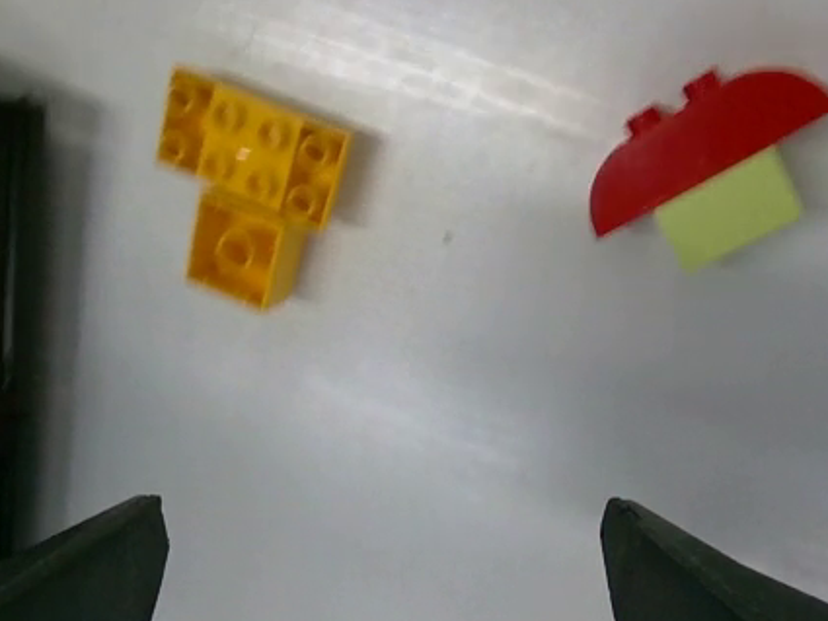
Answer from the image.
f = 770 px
With the camera's rightward direction counted as positive, is the sideways correction the gripper needs to line up with the lime green lego at (747, 201) positive or negative?
[a] negative
[b] positive
b
Suppose another picture is butted against this photo's right edge. Is the lime green lego at (747, 201) nearer that shared border than the opposite edge?
[a] yes
[b] no
a
